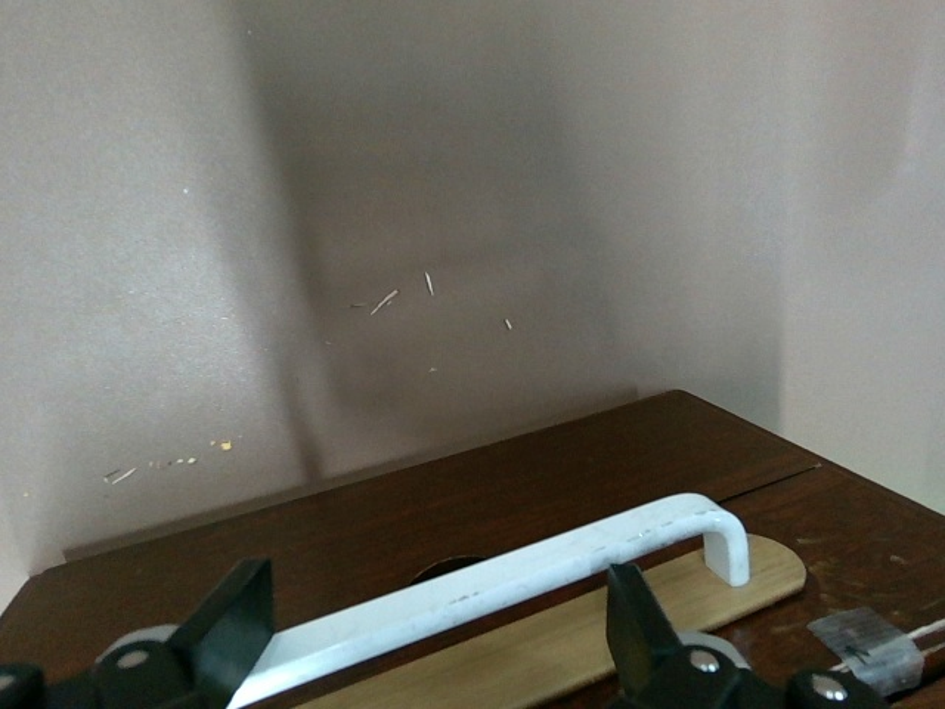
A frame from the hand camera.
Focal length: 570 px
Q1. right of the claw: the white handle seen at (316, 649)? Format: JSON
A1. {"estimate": false}

